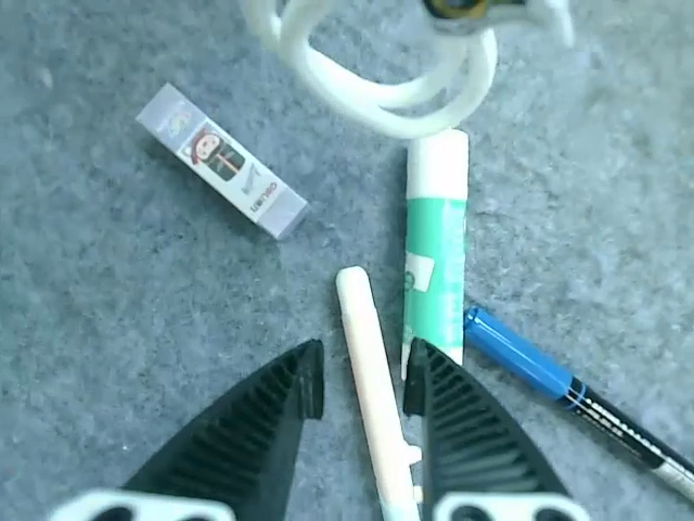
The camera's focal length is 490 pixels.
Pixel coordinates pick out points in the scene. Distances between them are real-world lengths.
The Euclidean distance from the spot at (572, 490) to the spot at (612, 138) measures 0.12 meters.
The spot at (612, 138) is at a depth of 0.17 meters.
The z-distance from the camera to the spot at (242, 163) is 0.16 meters.
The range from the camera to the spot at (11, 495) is 0.17 meters.
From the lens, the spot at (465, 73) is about 0.17 meters away.
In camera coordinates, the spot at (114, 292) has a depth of 0.17 meters.
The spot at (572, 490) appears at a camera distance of 0.17 meters.
